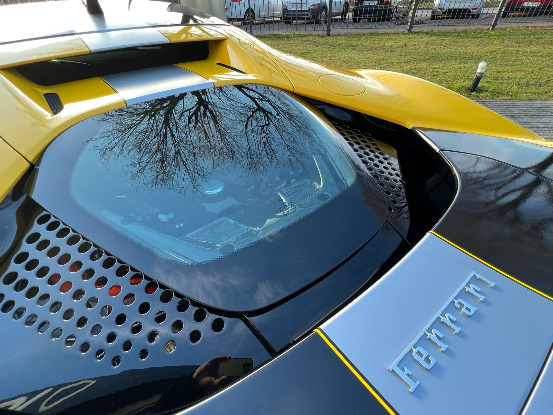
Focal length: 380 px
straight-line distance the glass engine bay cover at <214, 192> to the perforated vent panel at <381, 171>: 0.522 m
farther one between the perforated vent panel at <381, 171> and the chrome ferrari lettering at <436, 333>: the perforated vent panel
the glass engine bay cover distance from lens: 0.873 m
